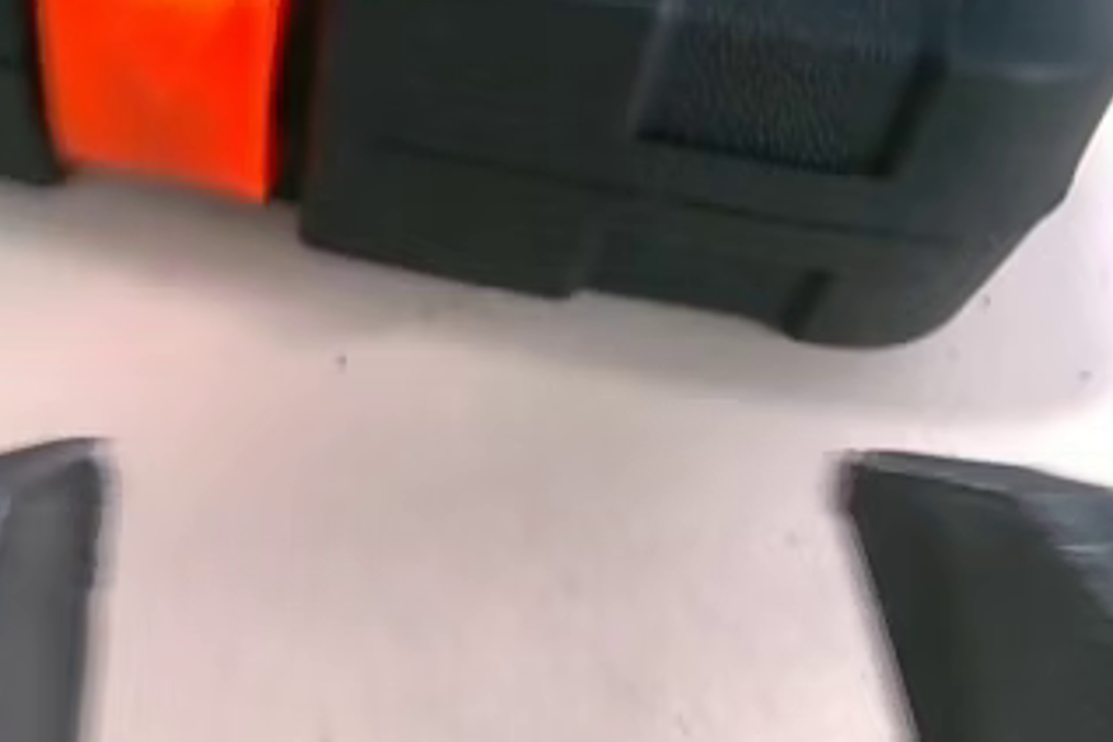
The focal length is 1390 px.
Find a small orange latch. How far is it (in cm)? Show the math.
Pixel: (159, 36)
Endpoints: (35, 12), (277, 68)
Apparent span = sqrt((277 - 35)^2 + (68 - 12)^2) = 248 px
True span: about 3.1 cm
Distance = focal length * true span / apparent span = 1390 * 3.1 / 248 = 17.4 cm
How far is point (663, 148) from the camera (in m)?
0.17
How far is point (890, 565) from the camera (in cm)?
10.2
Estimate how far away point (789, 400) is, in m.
0.20
